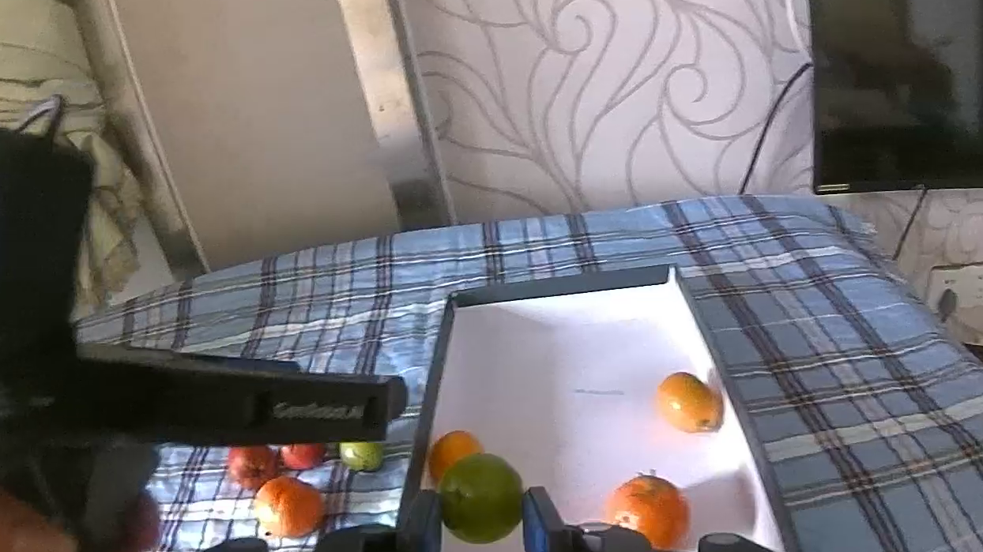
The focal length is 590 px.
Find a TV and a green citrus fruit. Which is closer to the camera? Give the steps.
TV: at (917, 83), depth ≈ 49.5 cm
Green citrus fruit: at (483, 489), depth ≈ 13.6 cm
Comparison: 13.6 < 49.5
Closer to the camera: green citrus fruit
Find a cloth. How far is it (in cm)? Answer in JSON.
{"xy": [922, 486], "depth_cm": 24.5}
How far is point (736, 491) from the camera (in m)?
0.279
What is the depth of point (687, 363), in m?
0.376
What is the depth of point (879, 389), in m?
0.319
